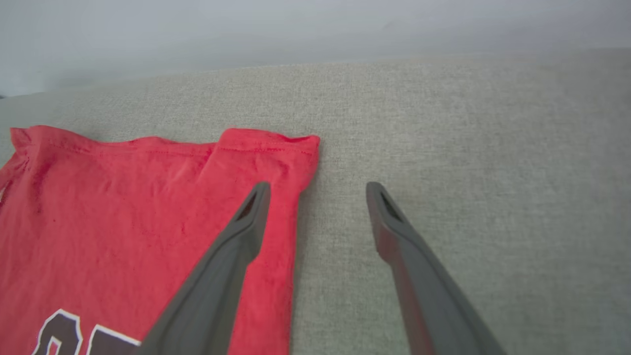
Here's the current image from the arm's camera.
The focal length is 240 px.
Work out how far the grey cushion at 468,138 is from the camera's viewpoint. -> About 17.2cm from the camera.
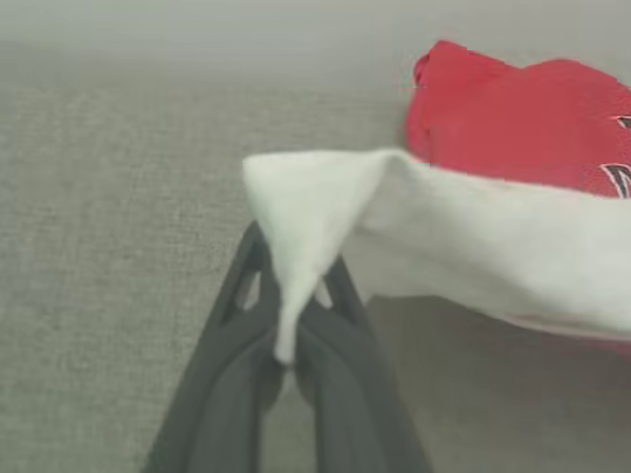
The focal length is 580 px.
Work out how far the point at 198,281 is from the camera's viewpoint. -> About 20.1cm from the camera.
